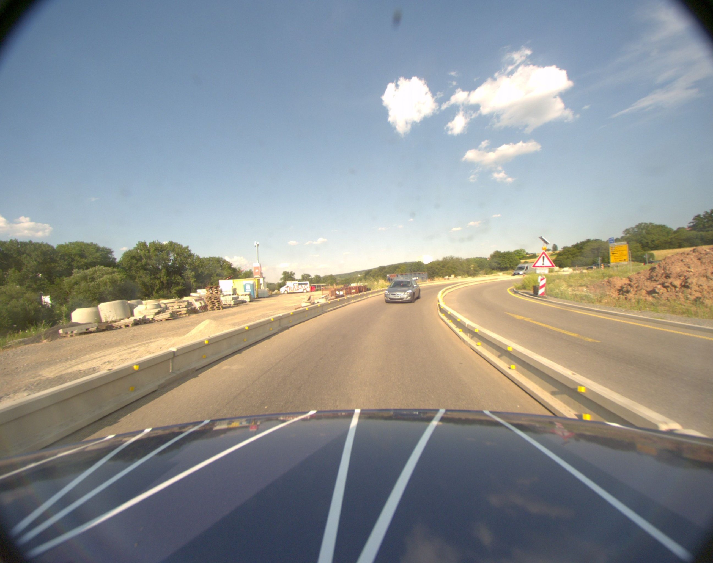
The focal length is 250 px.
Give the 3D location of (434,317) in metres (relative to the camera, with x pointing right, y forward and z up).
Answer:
(3.22, 10.46, -1.37)

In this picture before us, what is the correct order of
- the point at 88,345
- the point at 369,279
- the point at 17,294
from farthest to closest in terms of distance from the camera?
the point at 17,294 → the point at 369,279 → the point at 88,345

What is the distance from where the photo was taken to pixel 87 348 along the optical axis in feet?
26.8

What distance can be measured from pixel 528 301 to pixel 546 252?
3.37 metres

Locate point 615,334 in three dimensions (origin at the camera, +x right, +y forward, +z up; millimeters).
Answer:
(6786, 6600, -1327)

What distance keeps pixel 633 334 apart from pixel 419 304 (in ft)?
30.5

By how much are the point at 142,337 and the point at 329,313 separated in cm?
738

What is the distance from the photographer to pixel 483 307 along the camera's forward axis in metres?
12.4

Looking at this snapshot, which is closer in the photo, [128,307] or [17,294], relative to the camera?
[128,307]

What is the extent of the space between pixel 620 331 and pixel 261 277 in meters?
38.9

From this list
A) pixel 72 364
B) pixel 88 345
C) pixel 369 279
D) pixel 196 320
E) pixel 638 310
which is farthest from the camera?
pixel 369 279

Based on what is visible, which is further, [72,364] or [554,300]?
[554,300]

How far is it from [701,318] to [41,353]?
68.1 ft

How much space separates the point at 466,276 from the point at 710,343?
41903 mm

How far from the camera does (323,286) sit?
53.1 meters

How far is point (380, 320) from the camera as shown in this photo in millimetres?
9996

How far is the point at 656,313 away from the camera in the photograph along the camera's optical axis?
9.31m

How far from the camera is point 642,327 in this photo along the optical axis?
282 inches

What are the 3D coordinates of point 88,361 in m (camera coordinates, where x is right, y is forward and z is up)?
(-7.07, 6.56, -2.03)

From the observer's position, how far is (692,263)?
566 inches

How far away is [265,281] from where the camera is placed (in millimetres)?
39532

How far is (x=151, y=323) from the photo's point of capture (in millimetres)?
12519
